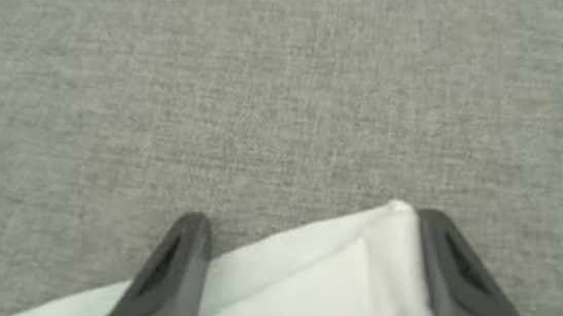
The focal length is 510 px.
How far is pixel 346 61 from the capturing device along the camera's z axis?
0.466 ft

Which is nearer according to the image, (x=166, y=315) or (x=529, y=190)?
(x=166, y=315)

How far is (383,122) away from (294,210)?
34mm

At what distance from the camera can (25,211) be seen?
121 millimetres

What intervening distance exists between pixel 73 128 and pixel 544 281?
0.119 meters

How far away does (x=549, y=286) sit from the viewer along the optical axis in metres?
0.111

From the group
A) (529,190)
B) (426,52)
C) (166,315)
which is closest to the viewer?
(166,315)

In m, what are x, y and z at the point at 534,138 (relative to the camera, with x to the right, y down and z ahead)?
(0.064, -0.005, 0.129)

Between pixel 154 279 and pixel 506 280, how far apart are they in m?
0.077

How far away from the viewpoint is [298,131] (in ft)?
0.429

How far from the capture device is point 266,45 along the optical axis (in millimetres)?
145

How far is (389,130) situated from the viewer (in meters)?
0.131

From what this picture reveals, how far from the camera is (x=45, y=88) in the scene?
0.138m

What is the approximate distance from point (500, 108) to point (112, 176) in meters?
0.101

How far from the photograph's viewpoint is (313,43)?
14.5cm

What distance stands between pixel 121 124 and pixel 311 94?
0.050 metres

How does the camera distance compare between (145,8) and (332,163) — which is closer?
(332,163)

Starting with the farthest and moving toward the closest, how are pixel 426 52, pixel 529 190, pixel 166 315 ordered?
pixel 426 52, pixel 529 190, pixel 166 315

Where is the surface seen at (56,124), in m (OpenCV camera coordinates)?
(-0.058, -0.009, 0.133)

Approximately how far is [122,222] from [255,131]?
39mm

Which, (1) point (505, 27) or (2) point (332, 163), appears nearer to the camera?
(2) point (332, 163)

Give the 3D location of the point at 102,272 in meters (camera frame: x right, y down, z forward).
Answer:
(-0.040, 0.026, 0.114)

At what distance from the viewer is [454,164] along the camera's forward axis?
0.126 meters
